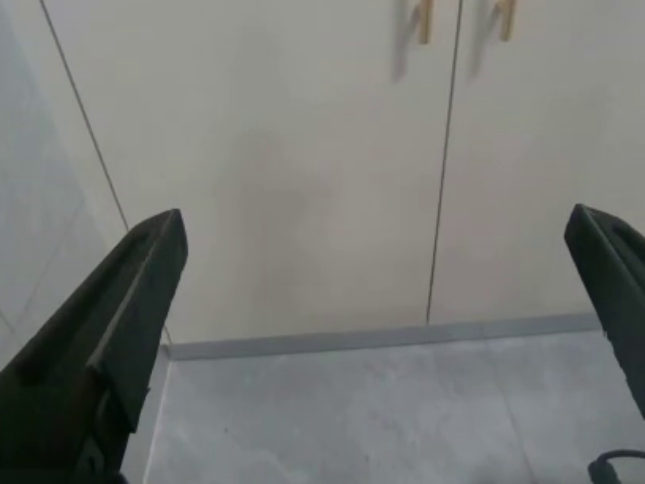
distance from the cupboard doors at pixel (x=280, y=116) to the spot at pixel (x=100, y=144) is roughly 0.199 metres
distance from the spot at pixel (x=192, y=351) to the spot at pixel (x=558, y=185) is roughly 0.625 metres
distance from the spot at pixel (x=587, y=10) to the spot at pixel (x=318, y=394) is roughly 0.655 metres
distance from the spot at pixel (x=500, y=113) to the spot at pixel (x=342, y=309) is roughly 0.358 metres
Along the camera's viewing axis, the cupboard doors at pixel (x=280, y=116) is 0.569 metres out.
